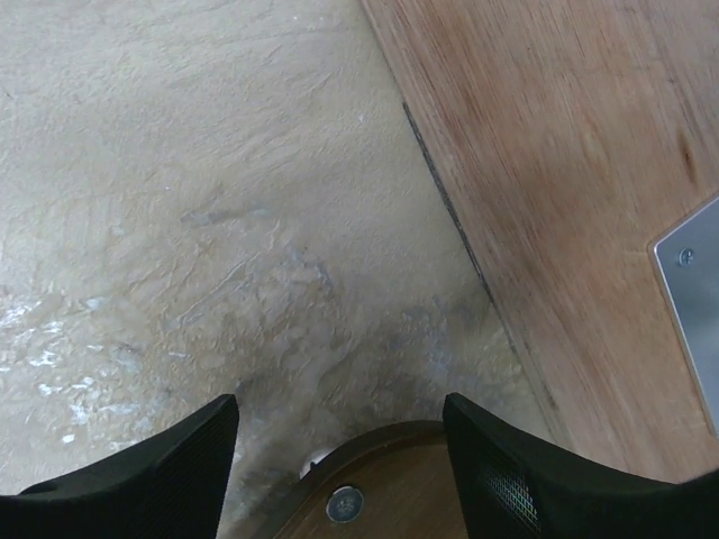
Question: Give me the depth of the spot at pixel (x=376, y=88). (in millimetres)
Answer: Around 159 millimetres.

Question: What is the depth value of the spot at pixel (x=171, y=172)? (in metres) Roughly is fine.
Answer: 0.14 metres or so.

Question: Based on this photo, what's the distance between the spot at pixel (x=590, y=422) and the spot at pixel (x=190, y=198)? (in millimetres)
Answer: ~172 millimetres

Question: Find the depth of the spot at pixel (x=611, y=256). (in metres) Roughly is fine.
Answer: About 0.19 metres from the camera.

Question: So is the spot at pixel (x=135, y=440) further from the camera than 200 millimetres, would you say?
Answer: Nope.

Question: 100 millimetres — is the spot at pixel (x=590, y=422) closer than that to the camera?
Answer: Nope.

